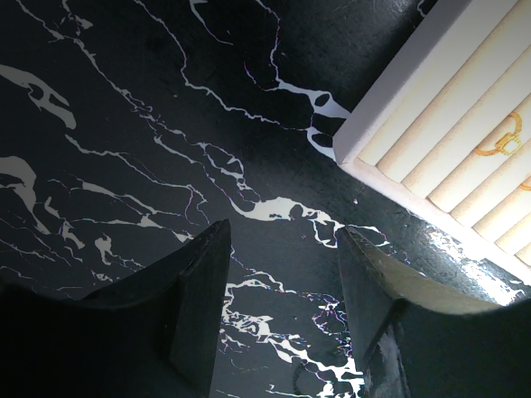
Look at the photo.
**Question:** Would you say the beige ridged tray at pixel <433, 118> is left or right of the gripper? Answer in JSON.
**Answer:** {"estimate": "right"}

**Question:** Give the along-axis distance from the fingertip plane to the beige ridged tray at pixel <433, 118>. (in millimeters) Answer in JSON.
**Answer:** {"estimate_mm": 34}

